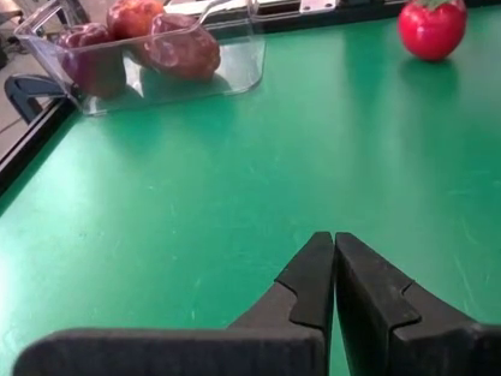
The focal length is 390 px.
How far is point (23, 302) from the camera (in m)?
0.29
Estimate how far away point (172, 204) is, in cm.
33.4
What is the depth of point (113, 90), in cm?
44.4
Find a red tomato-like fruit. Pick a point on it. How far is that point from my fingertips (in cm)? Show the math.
Where the fingertips would meet: pixel (336, 253), depth ≈ 11.0 cm
Red tomato-like fruit: pixel (433, 17), depth ≈ 38.7 cm
Forward = object depth - fingertip depth = 38.7 - 11.0 = 27.7 cm
Right of the fingertips ≈ 12.2 cm
Down from the fingertips ≈ -18.7 cm
Straight-line distance = √(forward² + right² + down²) = √(27.7² + 12.2² + (-18.7)²) = 35.6 cm
